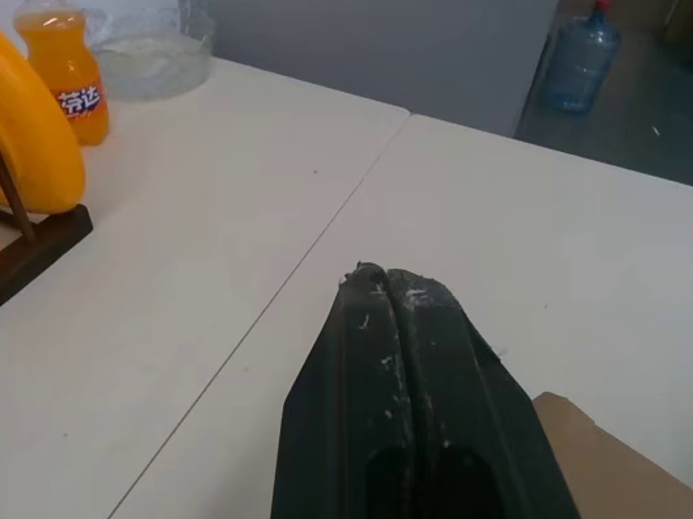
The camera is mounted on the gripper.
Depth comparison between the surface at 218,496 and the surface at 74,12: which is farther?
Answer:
The surface at 74,12.
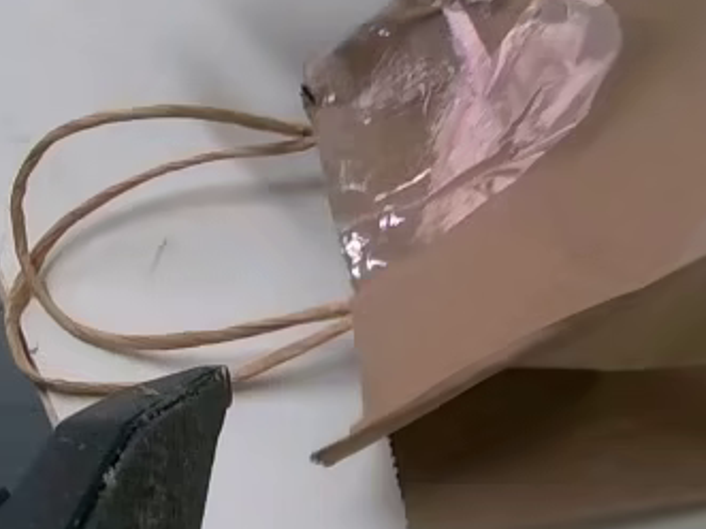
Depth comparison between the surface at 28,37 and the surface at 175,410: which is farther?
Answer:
The surface at 28,37.
